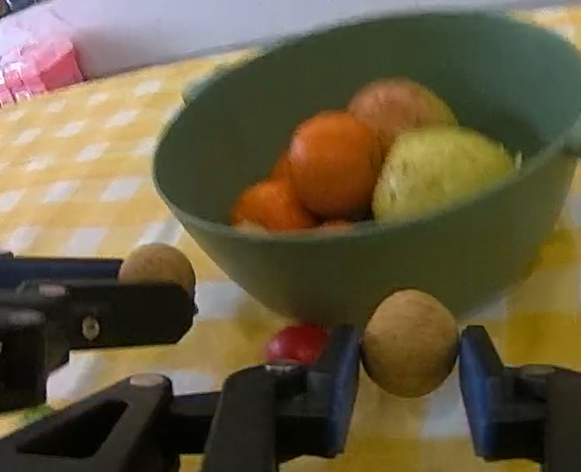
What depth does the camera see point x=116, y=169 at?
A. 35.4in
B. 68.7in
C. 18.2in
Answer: C
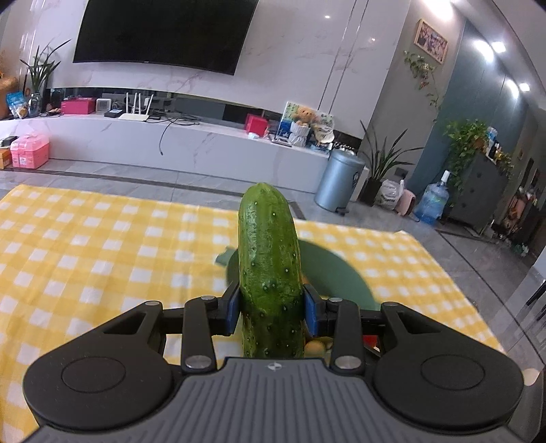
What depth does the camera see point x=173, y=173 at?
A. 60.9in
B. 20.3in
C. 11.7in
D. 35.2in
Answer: A
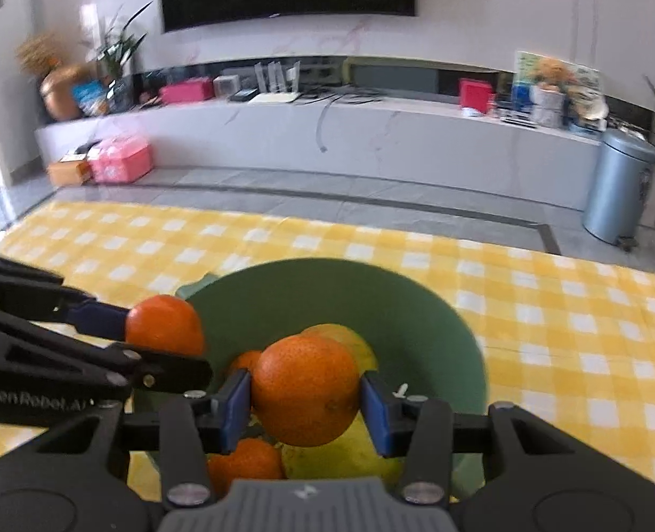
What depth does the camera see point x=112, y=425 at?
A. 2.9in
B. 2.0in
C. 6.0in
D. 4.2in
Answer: A
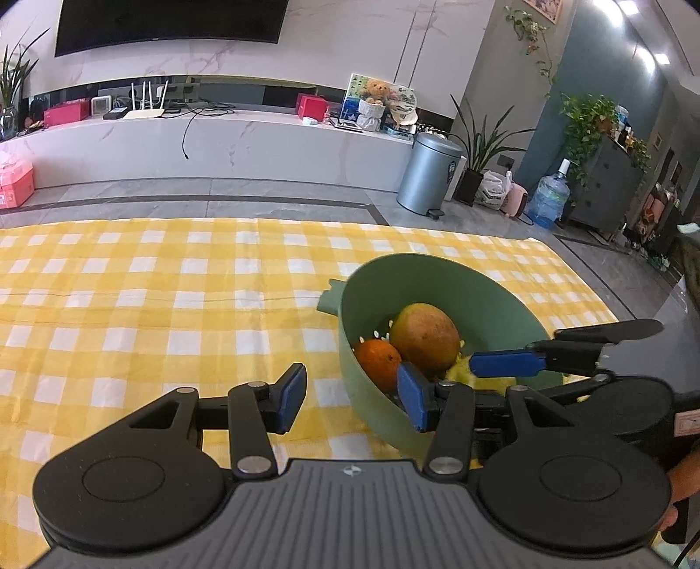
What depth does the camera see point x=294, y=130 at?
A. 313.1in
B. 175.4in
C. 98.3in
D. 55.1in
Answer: D
